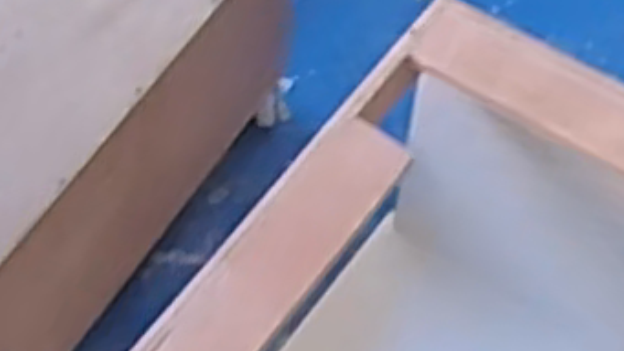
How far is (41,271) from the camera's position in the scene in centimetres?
139.9

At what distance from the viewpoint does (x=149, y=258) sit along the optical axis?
166.7 cm

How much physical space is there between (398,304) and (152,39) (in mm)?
474

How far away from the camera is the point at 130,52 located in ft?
4.576

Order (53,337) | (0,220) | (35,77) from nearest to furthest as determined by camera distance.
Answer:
(0,220)
(35,77)
(53,337)

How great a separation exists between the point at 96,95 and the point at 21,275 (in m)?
0.219

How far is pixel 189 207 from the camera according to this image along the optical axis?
172.0 centimetres

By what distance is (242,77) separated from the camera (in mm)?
1649

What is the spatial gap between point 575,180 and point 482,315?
0.210 m

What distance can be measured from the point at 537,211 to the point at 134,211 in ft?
1.672

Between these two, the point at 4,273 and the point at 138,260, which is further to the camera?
the point at 138,260

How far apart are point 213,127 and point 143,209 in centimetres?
16.5

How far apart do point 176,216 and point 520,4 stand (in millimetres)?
681

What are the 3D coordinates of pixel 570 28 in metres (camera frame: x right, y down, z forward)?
(0.408, -0.235, 1.955)

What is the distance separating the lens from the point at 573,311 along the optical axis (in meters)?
1.587

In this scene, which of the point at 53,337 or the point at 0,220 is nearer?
the point at 0,220

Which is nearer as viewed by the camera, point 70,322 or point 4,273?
point 4,273

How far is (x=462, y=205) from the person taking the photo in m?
1.568

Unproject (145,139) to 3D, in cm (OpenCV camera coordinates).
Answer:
(-20.2, -4.3, 145.6)

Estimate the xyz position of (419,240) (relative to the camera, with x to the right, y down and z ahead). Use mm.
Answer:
(138, 83, 1588)

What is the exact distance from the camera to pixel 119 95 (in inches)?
52.89

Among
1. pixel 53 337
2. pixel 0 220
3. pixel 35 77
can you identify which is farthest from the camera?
pixel 53 337

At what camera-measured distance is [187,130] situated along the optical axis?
1559 mm
